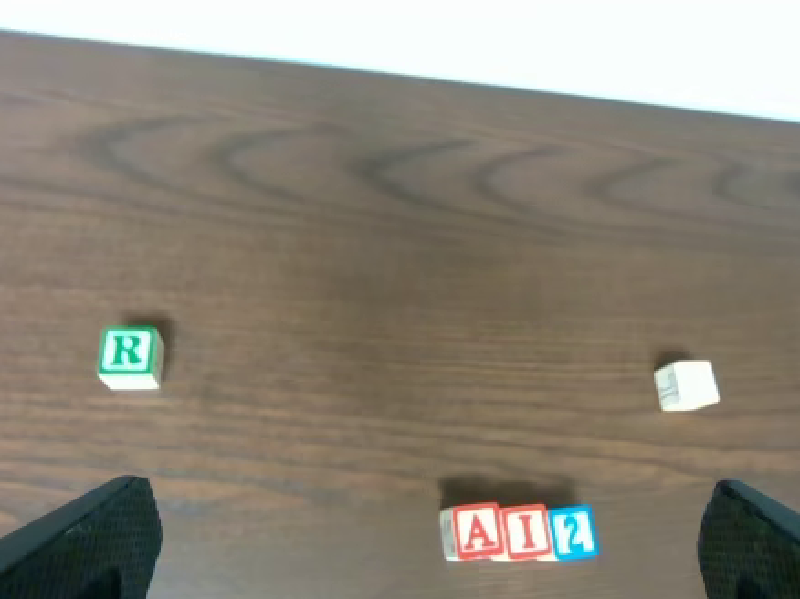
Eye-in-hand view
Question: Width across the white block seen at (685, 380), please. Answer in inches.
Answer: 1.5 in

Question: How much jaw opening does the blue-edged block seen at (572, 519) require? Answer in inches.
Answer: 1.1 in

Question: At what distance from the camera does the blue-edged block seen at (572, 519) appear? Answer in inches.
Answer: 14.4 in

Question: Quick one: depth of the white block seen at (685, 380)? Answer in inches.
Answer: 16.7 in

